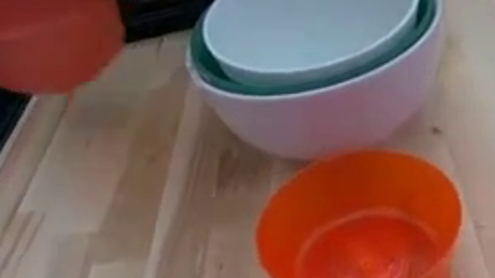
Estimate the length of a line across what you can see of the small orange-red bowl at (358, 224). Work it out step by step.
Real size: about 12.1 cm
Edges: (259, 257), (461, 209)
Apparent size = sqrt((461 - 259)^2 + (257 - 209)^2) = 208 px
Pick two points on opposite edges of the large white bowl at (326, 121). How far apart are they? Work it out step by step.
Real size: about 14.9 cm
Edges: (223, 118), (438, 56)
Apparent size = sqrt((438 - 223)^2 + (118 - 56)^2) = 224 px
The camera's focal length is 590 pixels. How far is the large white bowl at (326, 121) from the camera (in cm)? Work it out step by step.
Distance = focal length * real size / apparent size = 590 * 14.9 / 224 = 39.2 cm
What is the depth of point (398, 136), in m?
0.449
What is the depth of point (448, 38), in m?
0.534
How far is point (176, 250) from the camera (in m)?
0.412
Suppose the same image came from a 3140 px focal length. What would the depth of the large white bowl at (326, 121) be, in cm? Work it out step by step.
Distance = focal length * real size / apparent size = 3140 * 14.9 / 224 = 208.9 cm
